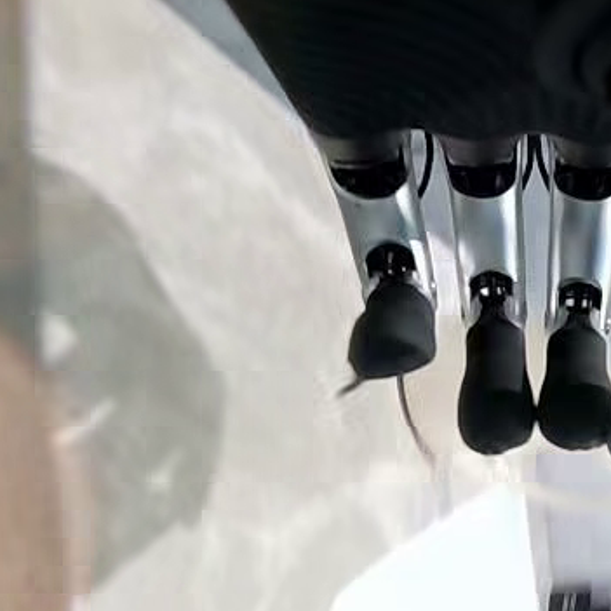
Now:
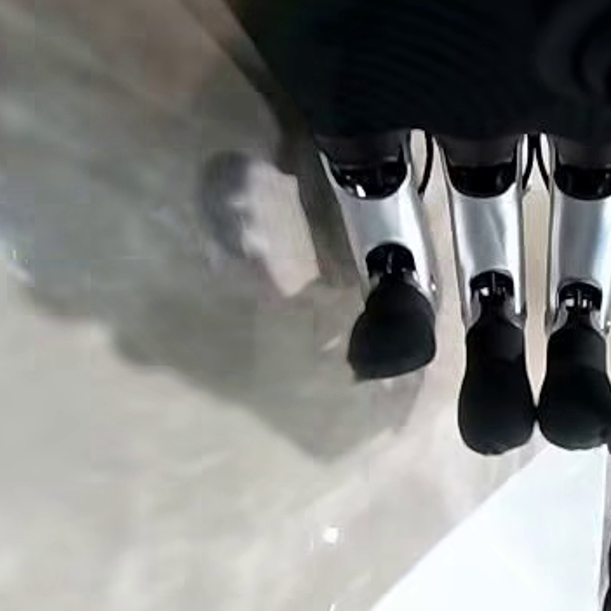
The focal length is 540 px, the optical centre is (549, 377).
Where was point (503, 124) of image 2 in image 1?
on the gripper
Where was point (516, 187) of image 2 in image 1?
on the gripper
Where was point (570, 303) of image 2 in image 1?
on the gripper
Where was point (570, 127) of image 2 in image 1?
on the gripper
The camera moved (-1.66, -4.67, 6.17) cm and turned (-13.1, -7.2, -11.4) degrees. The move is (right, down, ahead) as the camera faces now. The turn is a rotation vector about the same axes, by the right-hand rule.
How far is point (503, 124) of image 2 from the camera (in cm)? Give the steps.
Same point in image 1: it moves with the camera, so can't triangulate
Depth ≈ 7.6 cm
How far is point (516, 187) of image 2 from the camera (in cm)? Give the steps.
Same point in image 1: it moves with the camera, so can't triangulate
Depth ≈ 12.4 cm
